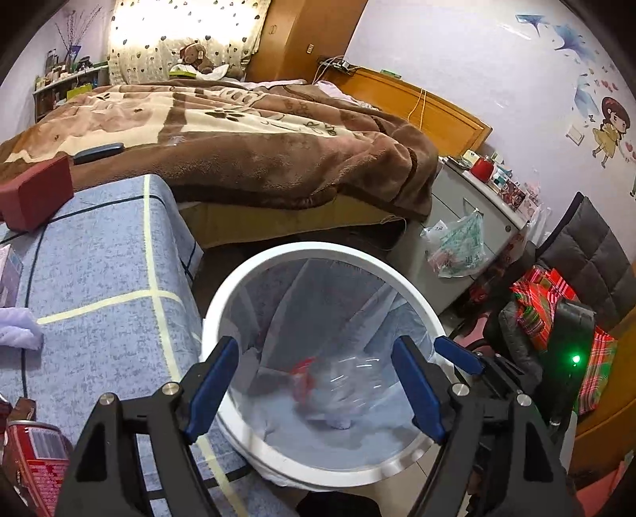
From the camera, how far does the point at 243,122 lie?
641mm

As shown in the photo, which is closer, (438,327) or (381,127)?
(438,327)

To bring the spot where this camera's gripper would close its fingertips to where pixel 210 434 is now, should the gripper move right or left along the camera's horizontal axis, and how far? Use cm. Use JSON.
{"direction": "left", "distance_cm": 6.7}

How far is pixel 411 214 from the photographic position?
35.08 inches

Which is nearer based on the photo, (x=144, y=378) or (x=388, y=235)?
(x=144, y=378)

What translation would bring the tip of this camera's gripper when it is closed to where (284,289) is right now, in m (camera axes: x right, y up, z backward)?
(-0.034, 0.018, -0.155)

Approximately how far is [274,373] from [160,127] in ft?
2.324

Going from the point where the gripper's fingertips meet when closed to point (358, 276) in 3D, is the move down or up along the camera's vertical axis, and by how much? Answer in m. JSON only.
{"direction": "up", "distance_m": 0.034}

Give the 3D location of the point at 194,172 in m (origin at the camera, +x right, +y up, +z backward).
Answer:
(-0.242, 0.209, -0.424)

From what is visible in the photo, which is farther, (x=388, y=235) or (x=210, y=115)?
(x=388, y=235)

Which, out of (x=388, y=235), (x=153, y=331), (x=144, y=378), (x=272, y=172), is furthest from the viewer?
(x=388, y=235)

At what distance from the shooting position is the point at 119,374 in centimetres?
12.2

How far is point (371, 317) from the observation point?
0.306 meters

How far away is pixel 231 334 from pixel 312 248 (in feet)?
0.398

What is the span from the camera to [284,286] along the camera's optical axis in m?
0.282

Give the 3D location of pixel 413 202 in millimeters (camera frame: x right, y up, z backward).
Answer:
(377, 276, -847)

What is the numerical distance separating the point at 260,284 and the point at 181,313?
0.088 metres

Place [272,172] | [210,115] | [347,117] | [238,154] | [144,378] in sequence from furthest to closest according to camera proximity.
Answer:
[347,117] → [210,115] → [272,172] → [238,154] → [144,378]

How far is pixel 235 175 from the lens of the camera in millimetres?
480

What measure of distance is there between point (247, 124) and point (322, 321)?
657 millimetres

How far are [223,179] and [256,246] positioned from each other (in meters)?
0.243

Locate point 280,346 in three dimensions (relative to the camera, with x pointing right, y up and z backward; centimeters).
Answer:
(-4.7, -9.8, -32.7)

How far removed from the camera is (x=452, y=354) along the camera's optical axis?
0.194 m

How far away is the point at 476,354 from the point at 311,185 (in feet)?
1.770

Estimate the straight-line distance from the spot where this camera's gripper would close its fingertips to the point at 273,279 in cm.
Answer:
14.0

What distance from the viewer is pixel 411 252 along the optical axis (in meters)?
0.990

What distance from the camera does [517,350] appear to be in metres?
0.389
